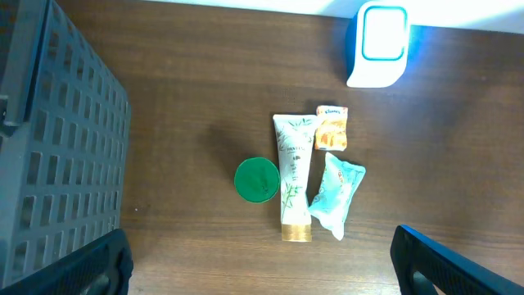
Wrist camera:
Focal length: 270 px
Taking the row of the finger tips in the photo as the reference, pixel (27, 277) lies below it.
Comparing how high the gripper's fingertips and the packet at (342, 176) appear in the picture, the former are lower.
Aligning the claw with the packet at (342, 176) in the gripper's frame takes 130mm to the right and 163mm down.
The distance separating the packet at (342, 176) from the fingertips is 366mm.
